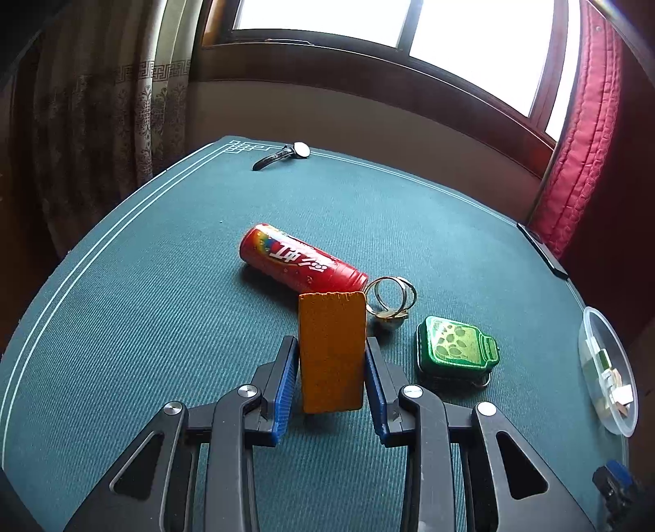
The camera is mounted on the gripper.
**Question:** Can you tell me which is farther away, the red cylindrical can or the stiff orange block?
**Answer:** the red cylindrical can

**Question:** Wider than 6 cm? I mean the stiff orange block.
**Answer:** no

